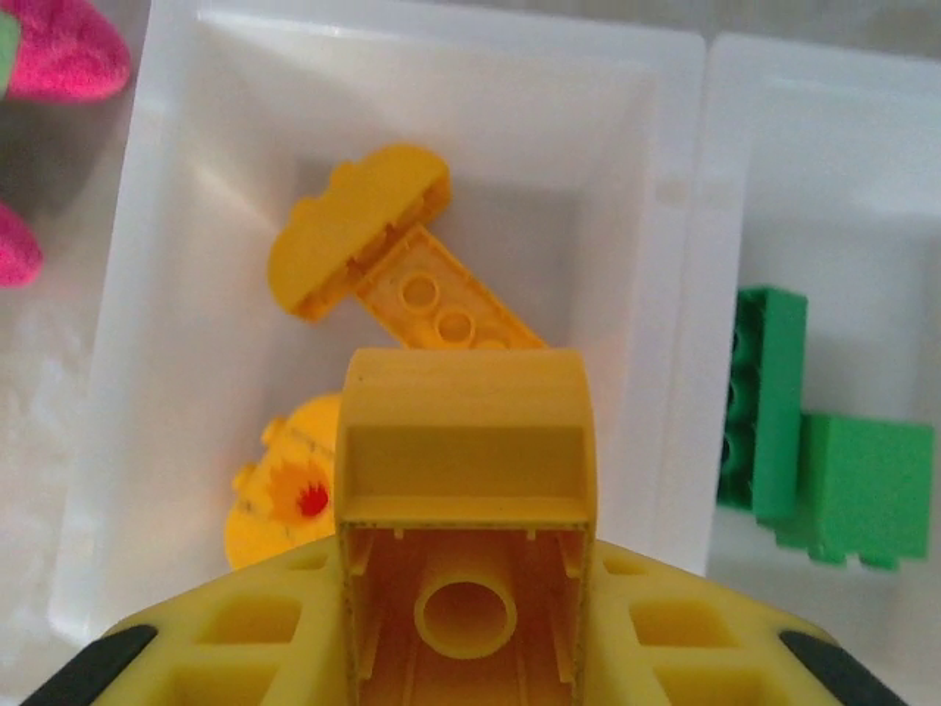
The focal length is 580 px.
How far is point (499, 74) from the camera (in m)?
0.13
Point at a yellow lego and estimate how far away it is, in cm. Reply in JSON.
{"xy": [462, 589], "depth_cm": 8.0}
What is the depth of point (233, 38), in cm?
12.8
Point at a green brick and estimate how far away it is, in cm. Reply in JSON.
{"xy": [766, 378], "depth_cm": 16.0}
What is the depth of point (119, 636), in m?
0.06
